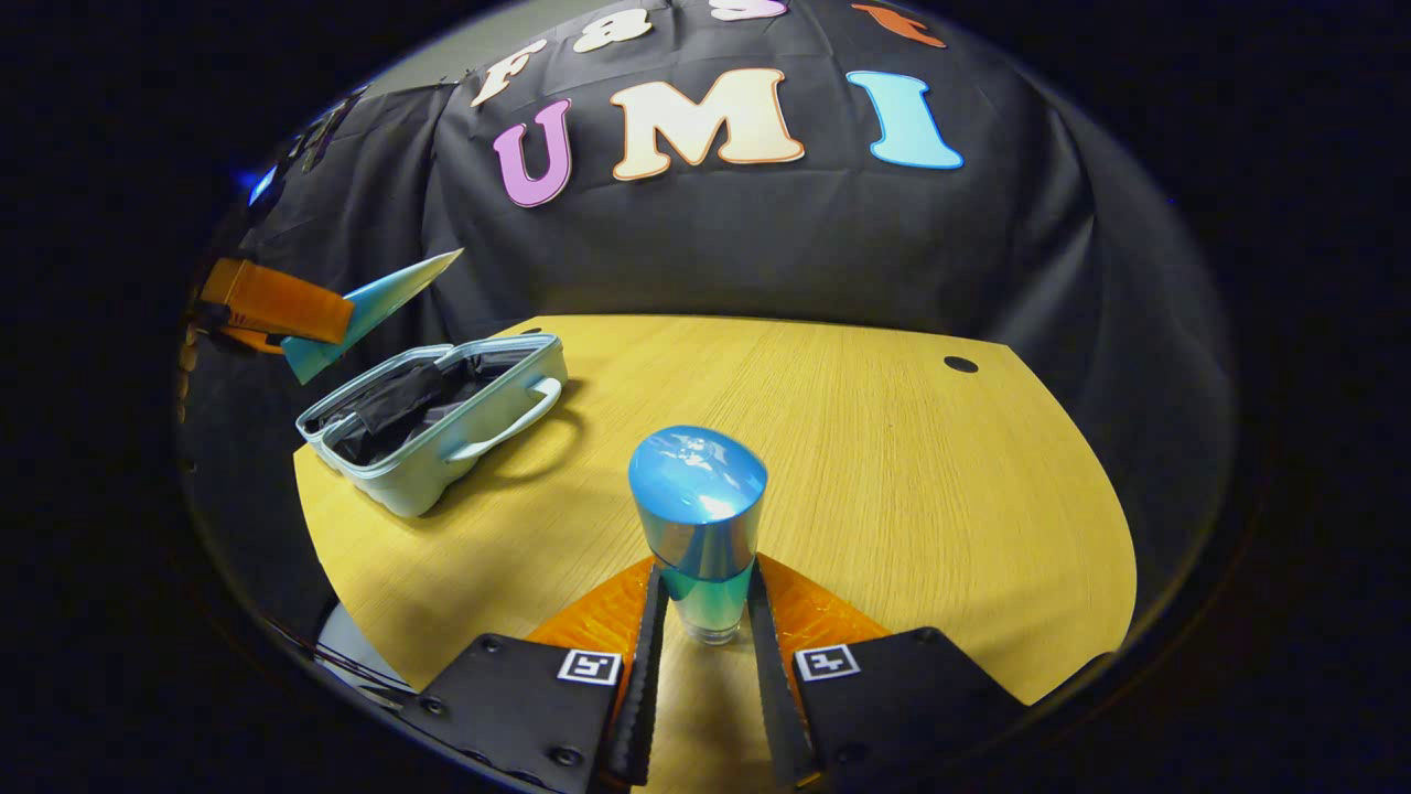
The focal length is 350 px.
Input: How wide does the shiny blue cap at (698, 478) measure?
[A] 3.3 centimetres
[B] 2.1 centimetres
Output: A
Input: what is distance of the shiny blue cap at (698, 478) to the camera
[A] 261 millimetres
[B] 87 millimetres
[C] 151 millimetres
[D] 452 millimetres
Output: B
